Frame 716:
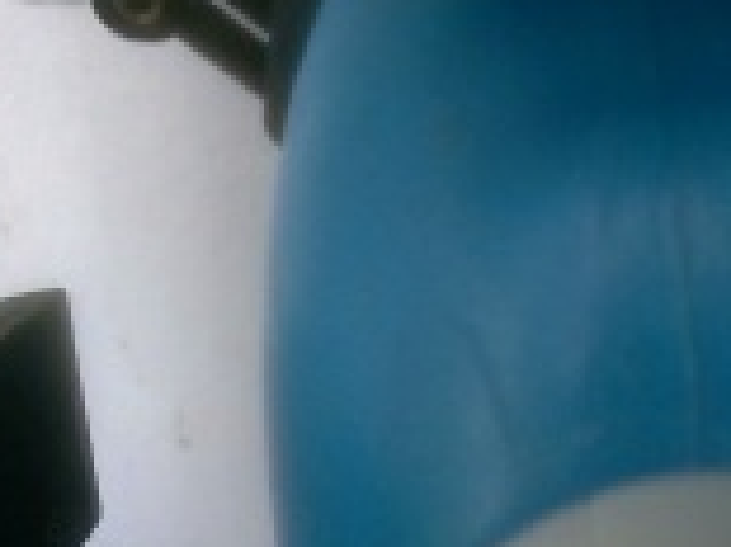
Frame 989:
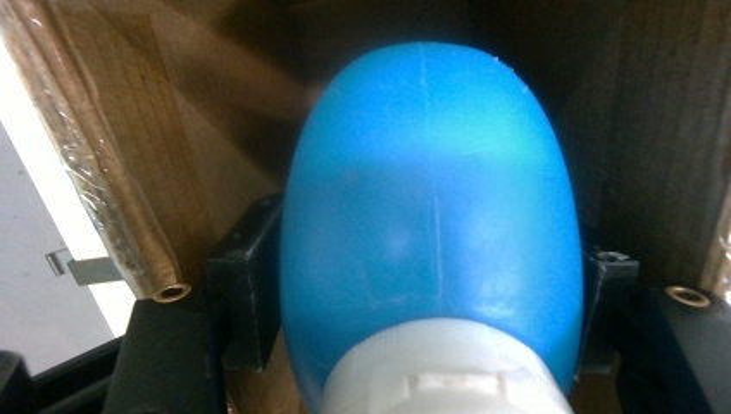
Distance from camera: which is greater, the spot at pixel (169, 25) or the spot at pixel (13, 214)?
the spot at pixel (13, 214)
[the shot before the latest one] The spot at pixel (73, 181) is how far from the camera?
0.275 meters
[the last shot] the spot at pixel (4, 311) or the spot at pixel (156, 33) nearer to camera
the spot at pixel (156, 33)
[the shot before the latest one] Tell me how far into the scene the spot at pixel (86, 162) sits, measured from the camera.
0.273 meters
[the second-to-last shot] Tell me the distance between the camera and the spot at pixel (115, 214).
0.276 meters
